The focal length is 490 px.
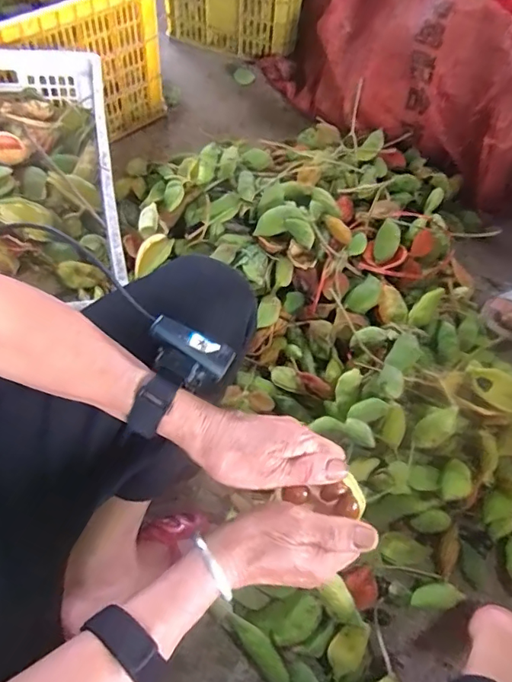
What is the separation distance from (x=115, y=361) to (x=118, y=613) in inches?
6.99

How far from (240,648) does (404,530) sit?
283mm

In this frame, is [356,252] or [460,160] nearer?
[356,252]

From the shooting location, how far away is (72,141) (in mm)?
828

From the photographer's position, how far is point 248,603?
0.643 meters

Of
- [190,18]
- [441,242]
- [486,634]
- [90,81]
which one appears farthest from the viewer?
[190,18]

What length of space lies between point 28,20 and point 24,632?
1.027 metres

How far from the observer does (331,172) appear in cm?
106.8

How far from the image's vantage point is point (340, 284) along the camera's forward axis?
2.917 feet

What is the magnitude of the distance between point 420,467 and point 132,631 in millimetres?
529

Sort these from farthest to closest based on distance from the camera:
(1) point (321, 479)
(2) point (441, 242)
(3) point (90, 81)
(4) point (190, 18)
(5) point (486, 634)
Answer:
(4) point (190, 18)
(2) point (441, 242)
(3) point (90, 81)
(5) point (486, 634)
(1) point (321, 479)

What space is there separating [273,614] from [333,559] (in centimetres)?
32.6

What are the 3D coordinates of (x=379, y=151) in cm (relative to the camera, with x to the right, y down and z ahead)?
(26.7, -41.0, 107.4)

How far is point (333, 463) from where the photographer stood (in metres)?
0.383

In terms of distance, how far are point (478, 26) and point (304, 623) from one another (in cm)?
125.0

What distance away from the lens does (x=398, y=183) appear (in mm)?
1102

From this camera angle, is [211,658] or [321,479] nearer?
[321,479]

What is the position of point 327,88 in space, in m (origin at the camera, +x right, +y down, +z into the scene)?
(0.183, -0.655, 1.283)

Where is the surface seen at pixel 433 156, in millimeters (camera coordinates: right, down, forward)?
(415, -432, 1163)

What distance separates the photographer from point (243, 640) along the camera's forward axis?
1.992ft

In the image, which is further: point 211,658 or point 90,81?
point 90,81

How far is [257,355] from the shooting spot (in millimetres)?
869

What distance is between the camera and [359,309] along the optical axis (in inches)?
34.53
